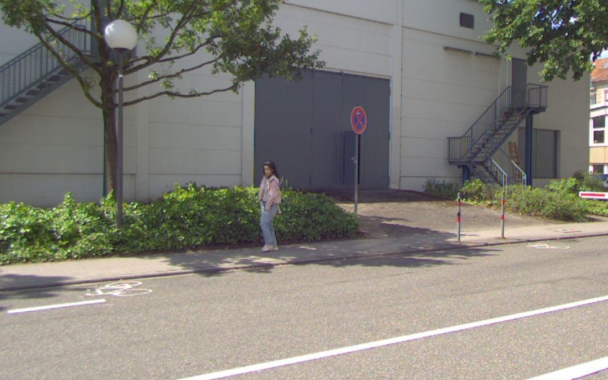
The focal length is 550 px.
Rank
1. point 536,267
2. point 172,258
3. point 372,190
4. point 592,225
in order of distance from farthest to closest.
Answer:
point 372,190, point 592,225, point 172,258, point 536,267

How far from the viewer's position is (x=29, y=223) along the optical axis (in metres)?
9.37

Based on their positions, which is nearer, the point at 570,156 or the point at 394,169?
the point at 394,169

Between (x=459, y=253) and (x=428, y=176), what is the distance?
12.8 m

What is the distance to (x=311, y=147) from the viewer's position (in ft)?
65.1

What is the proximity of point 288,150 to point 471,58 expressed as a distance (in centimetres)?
985

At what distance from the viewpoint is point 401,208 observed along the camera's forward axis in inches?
619

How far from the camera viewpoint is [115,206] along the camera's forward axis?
10050mm

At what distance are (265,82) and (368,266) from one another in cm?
1136

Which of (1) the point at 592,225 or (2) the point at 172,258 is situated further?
(1) the point at 592,225

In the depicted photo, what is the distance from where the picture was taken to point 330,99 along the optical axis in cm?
2007

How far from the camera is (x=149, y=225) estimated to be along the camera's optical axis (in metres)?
10.5

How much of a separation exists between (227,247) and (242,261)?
1391 millimetres

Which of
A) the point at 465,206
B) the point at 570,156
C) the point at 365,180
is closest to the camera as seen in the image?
the point at 465,206

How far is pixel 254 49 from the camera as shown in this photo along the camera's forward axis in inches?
459

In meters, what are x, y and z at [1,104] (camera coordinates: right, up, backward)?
(-7.67, 2.12, -14.46)

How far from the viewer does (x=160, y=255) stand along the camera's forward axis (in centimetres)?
930

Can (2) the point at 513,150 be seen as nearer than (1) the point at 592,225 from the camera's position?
No

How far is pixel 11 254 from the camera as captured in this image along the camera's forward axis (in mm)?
8931

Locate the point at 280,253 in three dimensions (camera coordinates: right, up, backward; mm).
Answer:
(-395, -1058, -9652)

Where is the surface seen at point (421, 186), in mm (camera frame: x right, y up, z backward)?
(4768, 127, -22333)

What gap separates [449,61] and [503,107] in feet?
10.8

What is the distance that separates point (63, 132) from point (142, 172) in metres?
2.41
